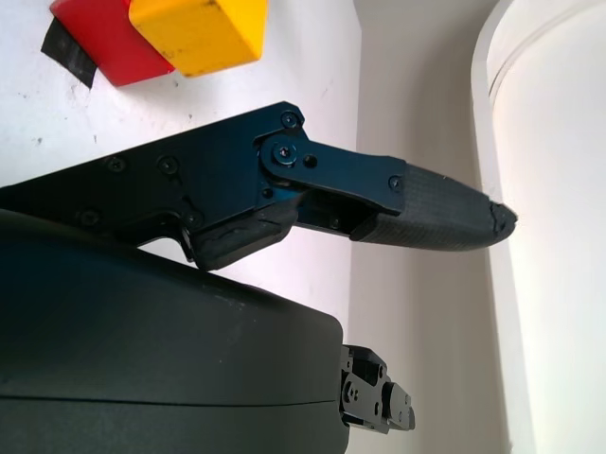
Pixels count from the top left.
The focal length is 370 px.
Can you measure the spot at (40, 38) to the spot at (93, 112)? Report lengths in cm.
4 cm.
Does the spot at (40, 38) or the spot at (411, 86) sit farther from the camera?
The spot at (411, 86).
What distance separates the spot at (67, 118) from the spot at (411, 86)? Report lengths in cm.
104 cm.
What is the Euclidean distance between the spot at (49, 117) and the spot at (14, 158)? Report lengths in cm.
3 cm.
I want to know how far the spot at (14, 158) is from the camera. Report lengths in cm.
17 cm.
